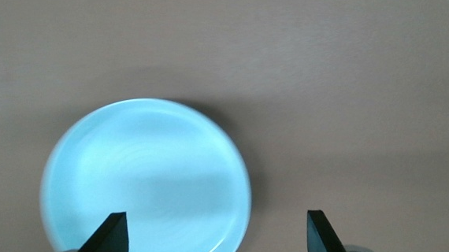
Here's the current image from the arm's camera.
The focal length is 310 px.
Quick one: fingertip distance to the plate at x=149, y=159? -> Looks like 14.7 cm.
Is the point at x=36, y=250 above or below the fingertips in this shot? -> In the shot, the point at x=36, y=250 is below the fingertips.
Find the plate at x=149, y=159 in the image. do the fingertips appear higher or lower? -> In the image, the fingertips appear lower than the plate at x=149, y=159.
